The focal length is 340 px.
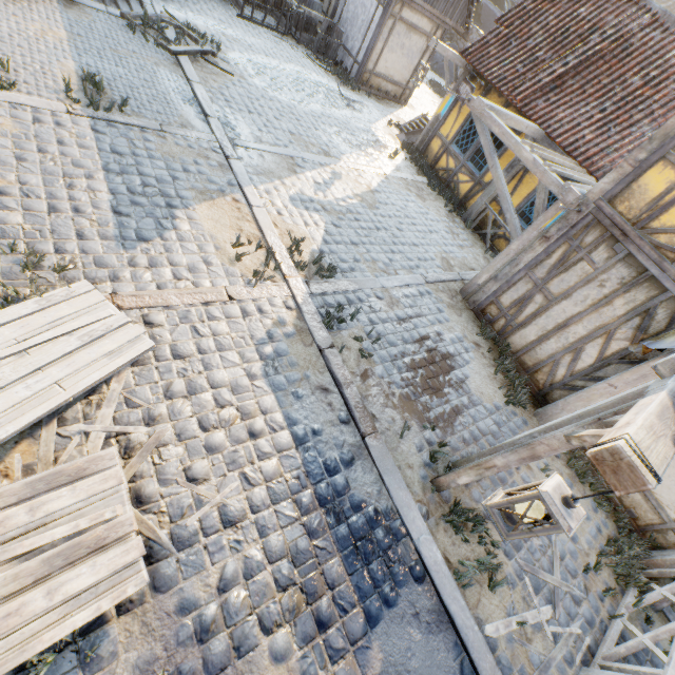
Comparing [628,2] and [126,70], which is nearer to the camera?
[126,70]

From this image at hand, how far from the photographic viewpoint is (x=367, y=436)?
4672 mm

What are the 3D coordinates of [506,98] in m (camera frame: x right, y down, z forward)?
(4.55, -6.42, 9.07)

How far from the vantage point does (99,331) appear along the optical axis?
3789mm

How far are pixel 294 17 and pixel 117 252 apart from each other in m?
14.8

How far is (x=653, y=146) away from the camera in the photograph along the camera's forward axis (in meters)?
5.12

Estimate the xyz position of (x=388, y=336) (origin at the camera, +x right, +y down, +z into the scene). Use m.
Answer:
(0.92, -0.01, 6.10)

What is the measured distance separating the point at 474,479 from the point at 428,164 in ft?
35.8

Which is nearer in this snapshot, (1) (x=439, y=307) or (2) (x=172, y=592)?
(2) (x=172, y=592)

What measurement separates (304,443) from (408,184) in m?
9.05

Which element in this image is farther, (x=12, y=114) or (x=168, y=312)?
(x=12, y=114)

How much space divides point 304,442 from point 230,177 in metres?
5.31

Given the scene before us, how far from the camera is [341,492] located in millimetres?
4133

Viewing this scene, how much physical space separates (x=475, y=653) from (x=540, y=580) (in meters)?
1.62

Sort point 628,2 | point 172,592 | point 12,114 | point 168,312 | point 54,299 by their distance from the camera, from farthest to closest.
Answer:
point 628,2, point 12,114, point 168,312, point 54,299, point 172,592

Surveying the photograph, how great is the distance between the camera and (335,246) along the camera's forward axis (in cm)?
692

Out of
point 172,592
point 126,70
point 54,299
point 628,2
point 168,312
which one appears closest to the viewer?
point 172,592

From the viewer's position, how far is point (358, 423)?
4719 millimetres

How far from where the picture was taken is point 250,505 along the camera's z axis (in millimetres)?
3613

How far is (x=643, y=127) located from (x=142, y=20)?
12.4m

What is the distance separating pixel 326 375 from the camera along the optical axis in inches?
197

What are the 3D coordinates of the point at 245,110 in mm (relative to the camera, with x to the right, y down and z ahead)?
(-2296, -5656, 8398)

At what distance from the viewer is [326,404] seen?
15.5 feet
